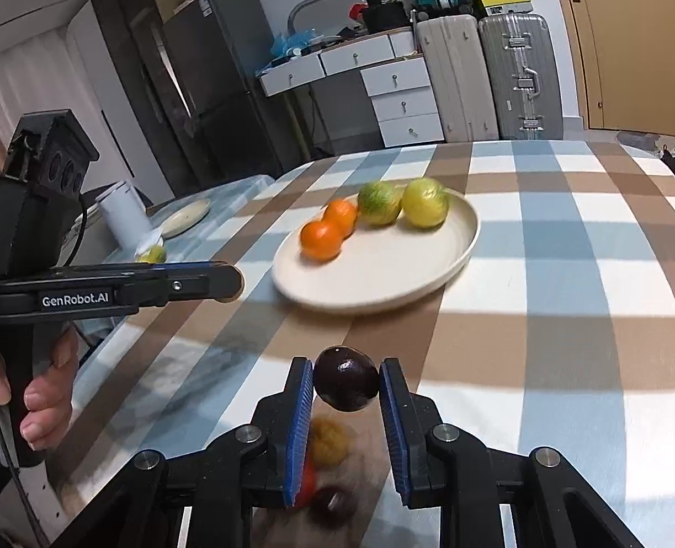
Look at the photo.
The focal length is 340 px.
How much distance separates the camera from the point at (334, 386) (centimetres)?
11.4 centimetres

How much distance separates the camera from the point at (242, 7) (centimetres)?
162.1 centimetres

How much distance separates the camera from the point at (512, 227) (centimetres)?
28.6 centimetres

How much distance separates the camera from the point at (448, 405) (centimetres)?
17.5 centimetres

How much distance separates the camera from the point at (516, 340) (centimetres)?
19.2 centimetres

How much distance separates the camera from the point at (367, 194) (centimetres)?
33.3 centimetres

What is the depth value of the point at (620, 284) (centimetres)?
18.8 centimetres

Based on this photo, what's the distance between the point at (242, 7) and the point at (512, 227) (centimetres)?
228.9 centimetres

